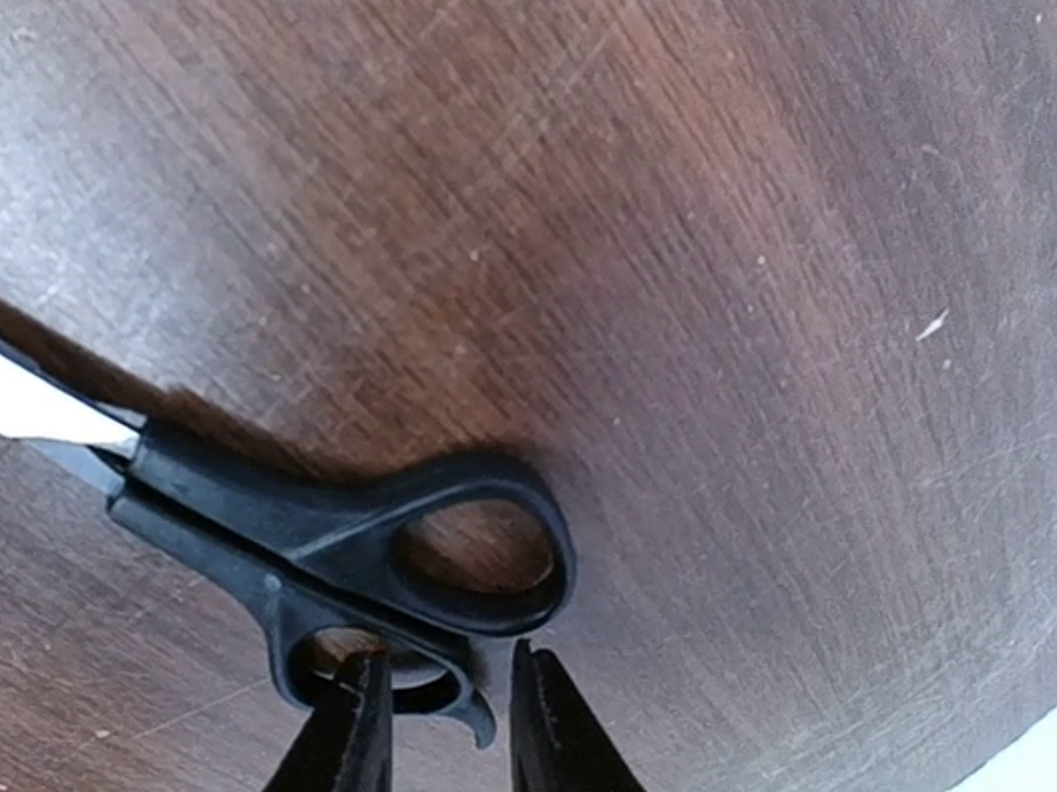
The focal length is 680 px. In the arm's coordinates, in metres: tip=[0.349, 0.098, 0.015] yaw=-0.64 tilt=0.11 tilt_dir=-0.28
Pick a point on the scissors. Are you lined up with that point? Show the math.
Scissors: pixel (302, 549)
Spot straight below the gripper: (449, 668)
Error right in the picture ~ -0.019 m
Error up in the picture ~ 0.027 m
Picture right, in the arm's axes = (cos(yaw), sin(yaw)) = (cos(-0.64), sin(-0.64)) = (0.802, -0.597)
Picture up, in the arm's axes = (-sin(yaw), cos(yaw)) = (0.597, 0.802)
Move = error right * picture right + error up * picture up = -0.019 * (0.802, -0.597) + 0.027 * (0.597, 0.802) = (0.001, 0.033) m
Target = tip + move = (0.349, 0.098) + (0.001, 0.033) = (0.350, 0.131) m
Distance to move = sqrt(0.001**2 + 0.033**2) = 0.033 m
Lined up (within 0.02 m)? 0.033 >= 0.02, so no
